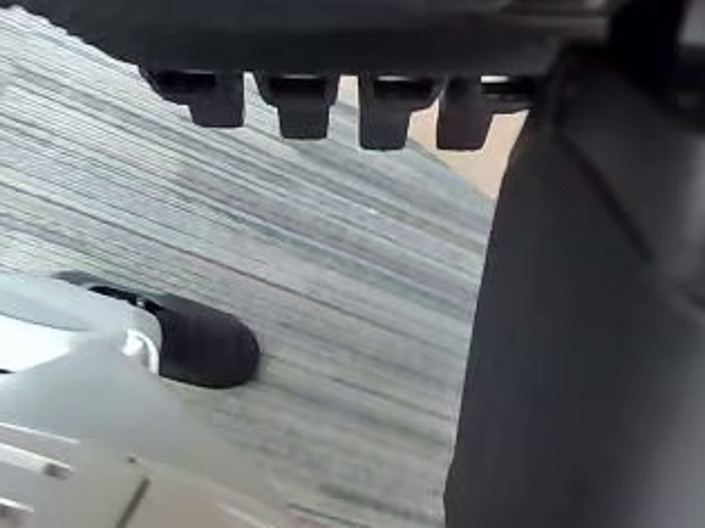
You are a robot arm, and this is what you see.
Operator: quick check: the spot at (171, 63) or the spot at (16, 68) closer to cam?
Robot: The spot at (171, 63) is in front.
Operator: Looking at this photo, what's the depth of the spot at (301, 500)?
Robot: I'd say 61.6 cm.
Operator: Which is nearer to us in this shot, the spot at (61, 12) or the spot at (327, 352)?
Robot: The spot at (61, 12) is the nearer one.
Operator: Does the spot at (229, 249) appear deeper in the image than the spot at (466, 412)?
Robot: Yes
